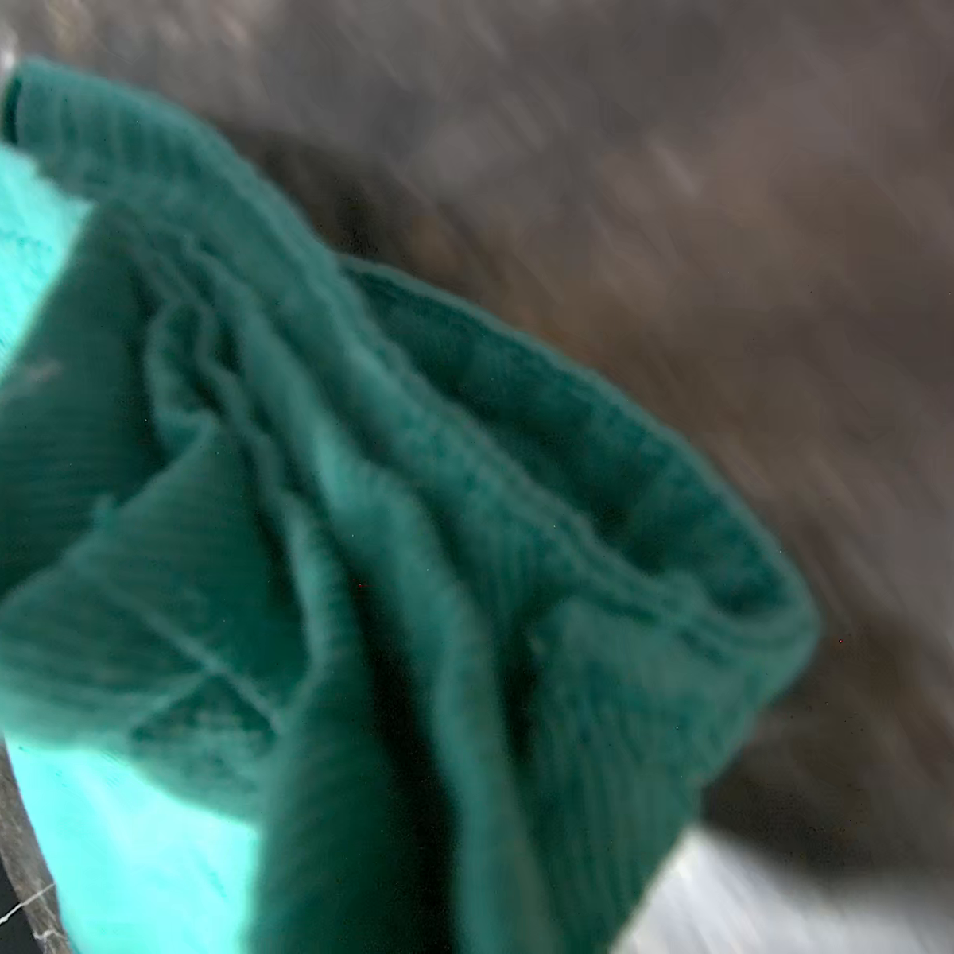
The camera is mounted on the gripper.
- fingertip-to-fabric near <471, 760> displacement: Right 0.1 centimetres / up 3.4 centimetres / back 2.1 centimetres.
